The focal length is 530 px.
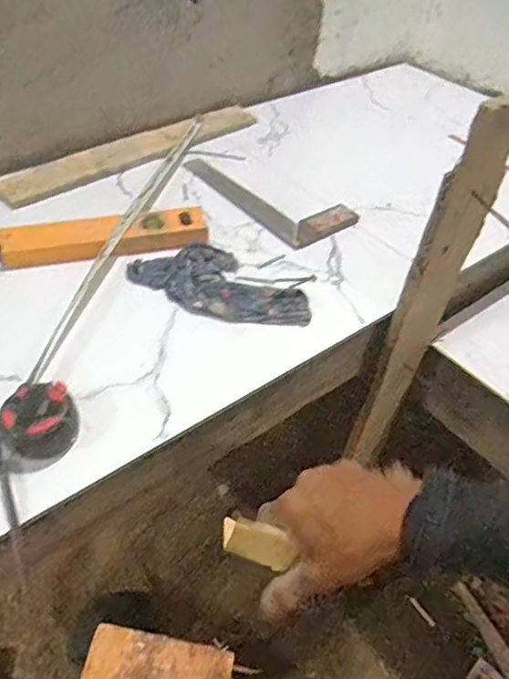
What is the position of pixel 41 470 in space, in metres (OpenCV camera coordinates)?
(-0.200, 0.123, 0.497)

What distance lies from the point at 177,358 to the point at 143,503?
1.096ft

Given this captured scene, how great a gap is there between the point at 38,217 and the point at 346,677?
1102mm

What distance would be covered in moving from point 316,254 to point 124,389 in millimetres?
335

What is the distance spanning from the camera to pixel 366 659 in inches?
45.40

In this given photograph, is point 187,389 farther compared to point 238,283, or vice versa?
point 238,283

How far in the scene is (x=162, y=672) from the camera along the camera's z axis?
30.2cm

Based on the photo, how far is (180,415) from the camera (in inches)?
21.68

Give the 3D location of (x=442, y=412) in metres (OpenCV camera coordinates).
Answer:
(0.305, 0.119, 0.858)

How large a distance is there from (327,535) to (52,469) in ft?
0.877

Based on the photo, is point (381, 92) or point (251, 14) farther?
point (381, 92)

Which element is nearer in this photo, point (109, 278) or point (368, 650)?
point (109, 278)

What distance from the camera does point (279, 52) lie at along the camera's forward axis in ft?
3.545

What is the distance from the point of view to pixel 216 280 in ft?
2.228

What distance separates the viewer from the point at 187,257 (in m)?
0.703

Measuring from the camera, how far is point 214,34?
37.41 inches

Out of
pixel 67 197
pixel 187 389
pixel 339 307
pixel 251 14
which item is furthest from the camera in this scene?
pixel 251 14

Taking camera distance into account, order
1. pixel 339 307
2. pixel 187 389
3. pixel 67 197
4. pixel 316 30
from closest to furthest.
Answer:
pixel 187 389
pixel 339 307
pixel 67 197
pixel 316 30

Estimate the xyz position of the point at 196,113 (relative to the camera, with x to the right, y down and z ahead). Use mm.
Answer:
(-111, -431, 1013)

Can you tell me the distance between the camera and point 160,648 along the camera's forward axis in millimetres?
308

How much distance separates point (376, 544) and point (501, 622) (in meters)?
1.016

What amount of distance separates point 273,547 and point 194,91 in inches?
33.80

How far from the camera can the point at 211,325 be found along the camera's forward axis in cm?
64.4
